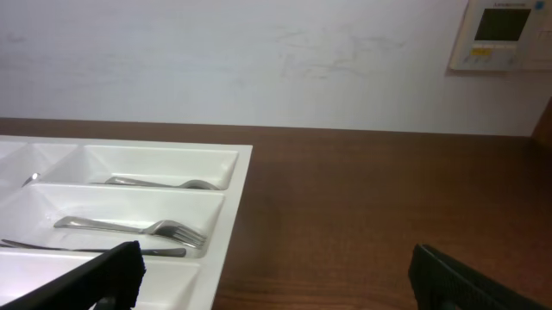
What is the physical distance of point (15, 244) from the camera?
30.2 cm

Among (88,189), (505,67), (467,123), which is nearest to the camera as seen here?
(88,189)

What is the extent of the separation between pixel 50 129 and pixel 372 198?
647 millimetres

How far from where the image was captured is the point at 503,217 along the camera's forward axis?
1.224ft

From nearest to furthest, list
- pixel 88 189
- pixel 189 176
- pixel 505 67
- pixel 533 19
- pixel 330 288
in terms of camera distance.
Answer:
pixel 330 288 < pixel 88 189 < pixel 189 176 < pixel 533 19 < pixel 505 67

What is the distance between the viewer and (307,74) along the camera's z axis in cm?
56.4

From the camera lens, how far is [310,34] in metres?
0.529

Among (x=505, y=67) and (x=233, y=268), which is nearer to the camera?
(x=233, y=268)

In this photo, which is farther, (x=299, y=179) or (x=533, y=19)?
(x=533, y=19)

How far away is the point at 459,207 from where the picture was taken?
0.391 m

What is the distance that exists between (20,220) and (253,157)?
0.320 meters

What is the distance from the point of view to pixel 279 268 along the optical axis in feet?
0.963

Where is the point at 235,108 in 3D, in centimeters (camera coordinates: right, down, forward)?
(-8.1, -9.9, 60.6)

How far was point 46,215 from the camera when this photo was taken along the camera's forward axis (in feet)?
1.125

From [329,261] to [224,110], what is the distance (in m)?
0.407

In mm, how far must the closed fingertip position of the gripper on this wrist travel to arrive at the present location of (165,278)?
200

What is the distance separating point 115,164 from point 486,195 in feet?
1.867

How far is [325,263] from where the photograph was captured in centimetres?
30.0

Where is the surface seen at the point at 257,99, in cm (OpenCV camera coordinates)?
(-3.4, -11.5, 59.4)

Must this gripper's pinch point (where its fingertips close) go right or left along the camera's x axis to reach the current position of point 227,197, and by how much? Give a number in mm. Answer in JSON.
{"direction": "left", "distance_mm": 53}

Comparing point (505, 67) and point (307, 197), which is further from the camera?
point (505, 67)

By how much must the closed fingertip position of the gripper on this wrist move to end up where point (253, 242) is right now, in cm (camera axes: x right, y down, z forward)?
(-2.3, 6.8, 22.9)

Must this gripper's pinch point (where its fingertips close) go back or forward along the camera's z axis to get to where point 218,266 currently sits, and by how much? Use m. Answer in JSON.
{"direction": "forward", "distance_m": 0.153}

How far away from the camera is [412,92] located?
0.571m

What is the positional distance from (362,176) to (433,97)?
0.886 ft

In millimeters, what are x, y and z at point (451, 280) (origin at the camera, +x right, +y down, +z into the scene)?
(47, 33, 73)

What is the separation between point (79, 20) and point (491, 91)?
2.714 feet
